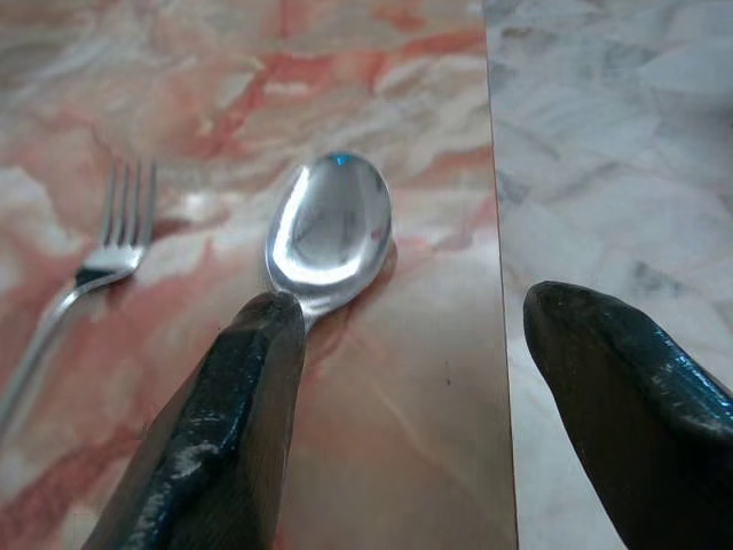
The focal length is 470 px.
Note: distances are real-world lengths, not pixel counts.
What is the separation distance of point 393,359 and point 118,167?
16.2 centimetres

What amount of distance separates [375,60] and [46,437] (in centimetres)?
20.8

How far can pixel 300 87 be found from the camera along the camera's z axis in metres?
0.229

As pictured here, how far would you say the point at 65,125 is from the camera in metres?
0.244

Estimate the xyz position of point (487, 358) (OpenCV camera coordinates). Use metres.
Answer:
(0.032, 0.023, 0.122)

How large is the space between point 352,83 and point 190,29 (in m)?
0.149

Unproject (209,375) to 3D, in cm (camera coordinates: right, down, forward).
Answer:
(-2.3, 1.5, 6.7)

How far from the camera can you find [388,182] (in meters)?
0.172

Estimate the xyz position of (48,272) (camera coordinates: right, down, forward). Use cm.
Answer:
(-11.8, 0.0, 17.1)

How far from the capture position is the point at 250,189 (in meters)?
0.183

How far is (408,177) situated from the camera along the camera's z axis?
0.172m

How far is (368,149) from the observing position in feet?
0.613

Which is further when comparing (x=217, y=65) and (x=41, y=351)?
(x=217, y=65)

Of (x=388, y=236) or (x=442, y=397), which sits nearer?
(x=442, y=397)

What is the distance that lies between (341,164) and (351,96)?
3.31 inches

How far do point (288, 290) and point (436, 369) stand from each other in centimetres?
4.9

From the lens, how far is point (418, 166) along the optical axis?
0.175 metres

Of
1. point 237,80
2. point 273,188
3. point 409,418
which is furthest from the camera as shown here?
point 237,80

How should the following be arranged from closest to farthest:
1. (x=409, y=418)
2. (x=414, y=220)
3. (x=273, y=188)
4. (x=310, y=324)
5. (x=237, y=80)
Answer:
1. (x=409, y=418)
2. (x=310, y=324)
3. (x=414, y=220)
4. (x=273, y=188)
5. (x=237, y=80)

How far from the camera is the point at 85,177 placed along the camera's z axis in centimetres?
20.9

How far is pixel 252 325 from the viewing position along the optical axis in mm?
78

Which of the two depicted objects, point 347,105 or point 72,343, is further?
point 347,105

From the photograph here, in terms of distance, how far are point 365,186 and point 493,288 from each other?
0.049 m
